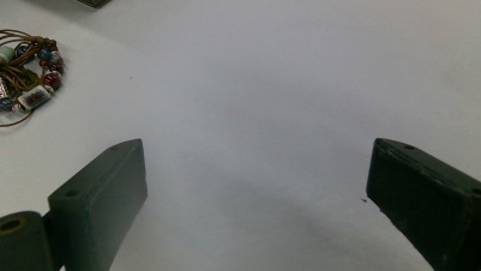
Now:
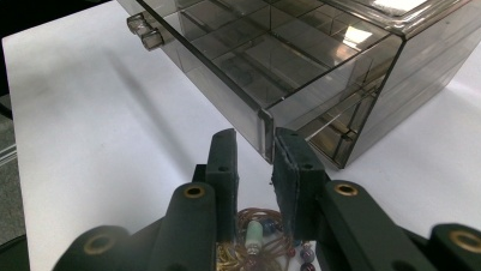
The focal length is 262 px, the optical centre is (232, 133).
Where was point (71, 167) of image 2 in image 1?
out of view
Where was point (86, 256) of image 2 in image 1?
on the gripper
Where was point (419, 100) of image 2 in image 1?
out of view
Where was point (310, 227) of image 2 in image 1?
on the gripper
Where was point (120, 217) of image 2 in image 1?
out of view
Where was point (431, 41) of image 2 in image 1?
out of view
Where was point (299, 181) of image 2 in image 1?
on the gripper
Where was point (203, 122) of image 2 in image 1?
out of view
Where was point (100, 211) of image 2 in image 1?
out of view
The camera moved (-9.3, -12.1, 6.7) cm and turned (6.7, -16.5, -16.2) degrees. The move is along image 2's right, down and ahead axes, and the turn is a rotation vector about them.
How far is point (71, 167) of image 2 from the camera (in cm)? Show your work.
In image 1: out of view, so can't triangulate
Depth: about 20.8 cm
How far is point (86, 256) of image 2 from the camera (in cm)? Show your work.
In image 1: it moves with the camera, so can't triangulate
Depth: about 5.5 cm
